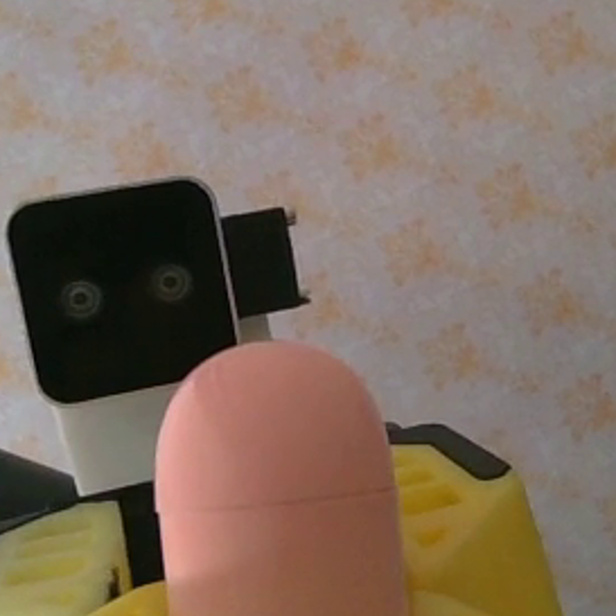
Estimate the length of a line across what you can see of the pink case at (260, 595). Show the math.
Real span: about 2.0 cm
Edges: (169, 606), (405, 579)
Span in pixels = sqrt((405 - 169)^2 + (606 - 579)^2) = 238 px
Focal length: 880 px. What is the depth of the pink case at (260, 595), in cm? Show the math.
Depth = focal length * real span / span in pixels = 880 * 2.0 / 238 = 7.4 cm
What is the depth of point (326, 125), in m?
0.75
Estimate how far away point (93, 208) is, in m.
0.17
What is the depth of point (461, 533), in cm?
11.8
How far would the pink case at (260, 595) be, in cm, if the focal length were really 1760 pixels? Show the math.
Depth = focal length * real span / span in pixels = 1760 * 2.0 / 238 = 14.8 cm
